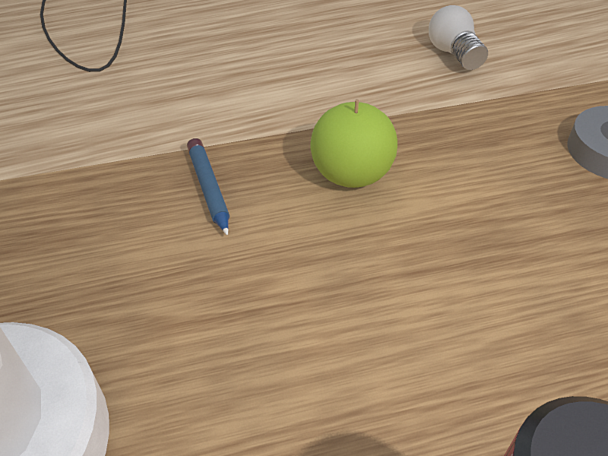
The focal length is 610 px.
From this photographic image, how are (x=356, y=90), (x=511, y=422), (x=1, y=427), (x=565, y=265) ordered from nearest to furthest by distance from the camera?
(x=1, y=427) → (x=511, y=422) → (x=565, y=265) → (x=356, y=90)

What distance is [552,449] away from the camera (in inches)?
7.45

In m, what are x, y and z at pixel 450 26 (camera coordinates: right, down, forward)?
(0.135, -0.185, 0.565)

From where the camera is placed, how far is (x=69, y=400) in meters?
0.308

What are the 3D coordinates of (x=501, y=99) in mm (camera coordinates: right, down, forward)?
(174, -113, 540)

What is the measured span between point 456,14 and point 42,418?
0.476m

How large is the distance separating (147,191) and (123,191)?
18mm

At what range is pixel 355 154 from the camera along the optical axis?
42.3 centimetres

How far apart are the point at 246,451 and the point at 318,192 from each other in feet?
0.663

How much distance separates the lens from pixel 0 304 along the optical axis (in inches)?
15.42

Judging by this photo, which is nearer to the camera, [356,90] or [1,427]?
[1,427]

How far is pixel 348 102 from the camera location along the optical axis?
445mm

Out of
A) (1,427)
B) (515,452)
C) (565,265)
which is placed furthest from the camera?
(565,265)

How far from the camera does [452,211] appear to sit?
446mm

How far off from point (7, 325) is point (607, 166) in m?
0.424

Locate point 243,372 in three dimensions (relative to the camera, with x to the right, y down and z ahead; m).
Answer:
(-0.035, 0.084, 0.358)

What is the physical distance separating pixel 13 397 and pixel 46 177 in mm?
239

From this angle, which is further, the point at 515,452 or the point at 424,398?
the point at 424,398

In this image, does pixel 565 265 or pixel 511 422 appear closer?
pixel 511 422

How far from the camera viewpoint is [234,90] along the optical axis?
0.555 metres

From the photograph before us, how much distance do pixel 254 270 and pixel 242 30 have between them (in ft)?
1.043

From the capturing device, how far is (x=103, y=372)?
358mm

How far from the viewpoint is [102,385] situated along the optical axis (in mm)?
352
